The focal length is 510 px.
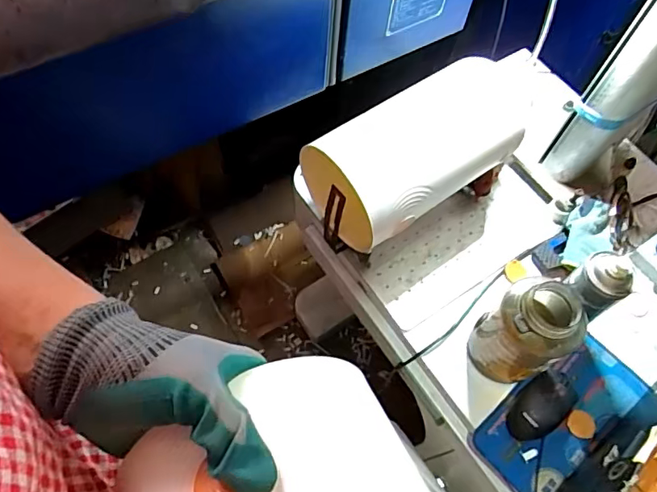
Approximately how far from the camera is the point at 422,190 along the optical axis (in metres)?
0.65

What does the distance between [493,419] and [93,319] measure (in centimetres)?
61.7

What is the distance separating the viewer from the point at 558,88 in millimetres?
1009

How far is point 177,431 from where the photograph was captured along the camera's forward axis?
0.26 meters

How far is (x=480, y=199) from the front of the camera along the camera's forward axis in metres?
0.87

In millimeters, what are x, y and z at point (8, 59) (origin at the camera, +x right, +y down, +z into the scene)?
(-315, -184, 503)

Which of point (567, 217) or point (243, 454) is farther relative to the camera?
point (567, 217)

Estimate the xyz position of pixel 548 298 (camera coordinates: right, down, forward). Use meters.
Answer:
(0.311, 0.075, 0.721)

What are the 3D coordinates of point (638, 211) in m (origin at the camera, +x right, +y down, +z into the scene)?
(0.541, -0.060, 0.890)

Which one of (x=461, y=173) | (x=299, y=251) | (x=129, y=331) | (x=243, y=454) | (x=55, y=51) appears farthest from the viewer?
(x=299, y=251)

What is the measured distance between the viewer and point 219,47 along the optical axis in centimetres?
74.6

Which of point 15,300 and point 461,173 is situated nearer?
point 15,300

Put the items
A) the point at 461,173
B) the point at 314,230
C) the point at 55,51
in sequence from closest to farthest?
1. the point at 55,51
2. the point at 461,173
3. the point at 314,230

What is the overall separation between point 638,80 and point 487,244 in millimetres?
311

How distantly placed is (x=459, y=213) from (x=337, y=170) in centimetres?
31.3

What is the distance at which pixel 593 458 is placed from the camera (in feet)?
2.27

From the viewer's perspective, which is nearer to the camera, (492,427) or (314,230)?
(492,427)

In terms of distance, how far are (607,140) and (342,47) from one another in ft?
1.42

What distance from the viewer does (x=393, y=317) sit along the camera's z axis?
787 mm

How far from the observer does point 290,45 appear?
745 millimetres

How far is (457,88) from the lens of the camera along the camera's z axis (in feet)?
2.34

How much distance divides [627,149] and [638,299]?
0.28 m

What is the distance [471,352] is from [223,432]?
22.79 inches
